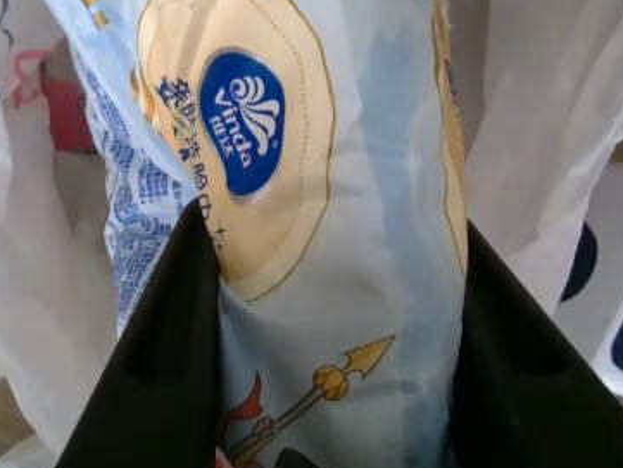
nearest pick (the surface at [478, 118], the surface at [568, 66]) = surface at [568, 66]
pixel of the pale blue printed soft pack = [280, 152]
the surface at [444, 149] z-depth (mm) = 85
